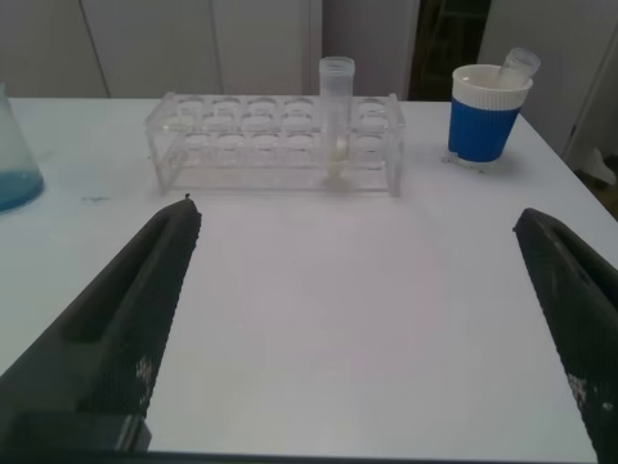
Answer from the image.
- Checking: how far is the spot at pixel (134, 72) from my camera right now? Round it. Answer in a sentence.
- I'd estimate 139 centimeters.
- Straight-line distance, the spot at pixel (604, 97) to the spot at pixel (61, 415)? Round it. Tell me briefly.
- Close to 183 centimeters.
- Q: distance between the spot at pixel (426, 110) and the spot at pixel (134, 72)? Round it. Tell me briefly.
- About 115 centimeters apart.
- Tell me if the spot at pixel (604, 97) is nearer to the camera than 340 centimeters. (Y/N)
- Y
